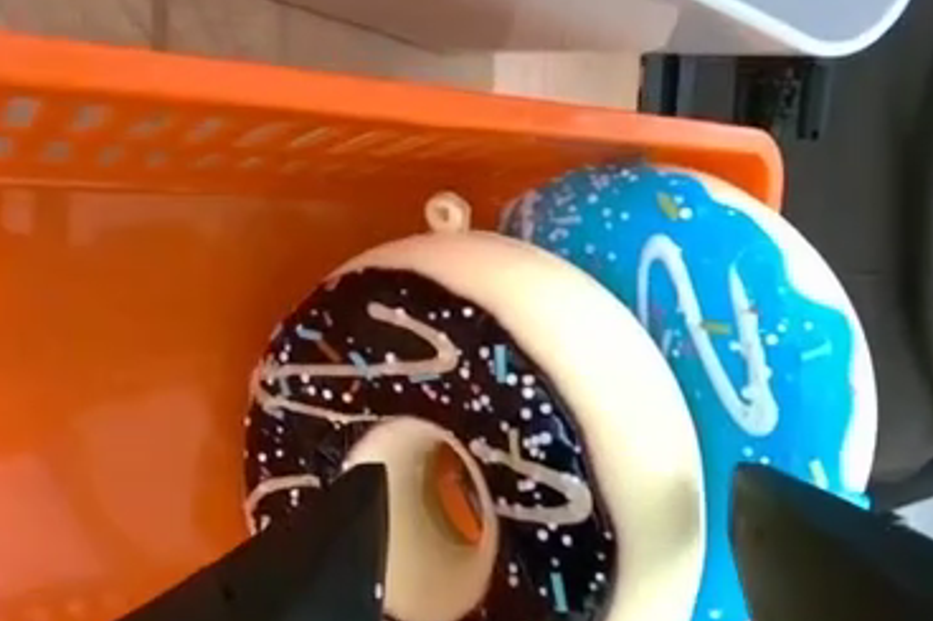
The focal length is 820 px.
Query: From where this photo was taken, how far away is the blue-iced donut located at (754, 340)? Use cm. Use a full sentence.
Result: In camera coordinates, the blue-iced donut located at (754, 340) has a depth of 11.3 cm.
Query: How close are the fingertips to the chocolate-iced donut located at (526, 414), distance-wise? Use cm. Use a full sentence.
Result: The chocolate-iced donut located at (526, 414) lies roughly 1.3 cm from the fingertips.
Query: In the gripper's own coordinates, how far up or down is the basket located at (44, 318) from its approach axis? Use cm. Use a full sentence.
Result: Relative to where the jaws point in the wrist view, the basket located at (44, 318) is 1.5 cm up.
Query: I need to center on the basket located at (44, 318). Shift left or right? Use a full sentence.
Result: The lateral correction needed for the basket located at (44, 318) is to the left.
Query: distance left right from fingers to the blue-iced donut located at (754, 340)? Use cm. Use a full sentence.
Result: To be in line with the blue-iced donut located at (754, 340), the fingertips should slide 2.8 cm right.
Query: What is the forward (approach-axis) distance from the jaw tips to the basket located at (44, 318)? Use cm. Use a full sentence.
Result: The remaining forward travel before the fingers are even with the basket located at (44, 318) is 2.9 cm.
